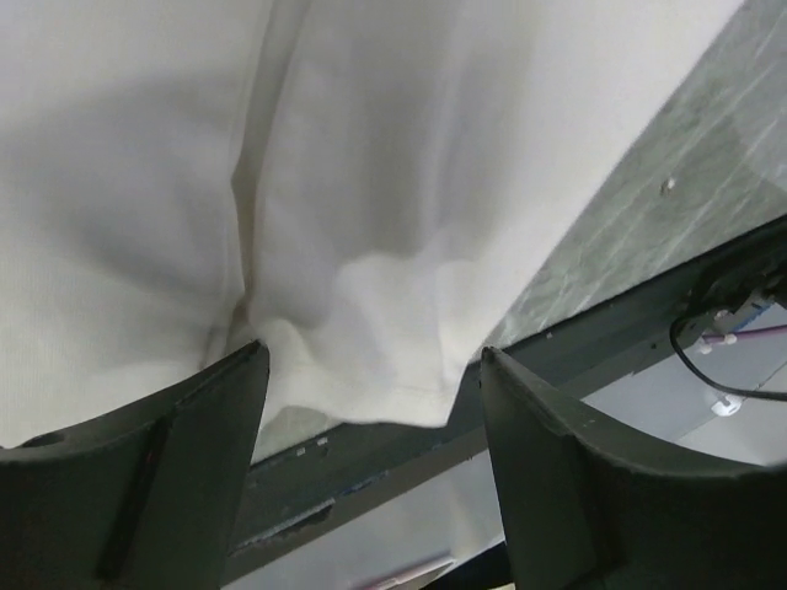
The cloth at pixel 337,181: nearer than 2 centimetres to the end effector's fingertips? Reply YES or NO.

NO

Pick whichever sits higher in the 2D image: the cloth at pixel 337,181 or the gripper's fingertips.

the cloth at pixel 337,181

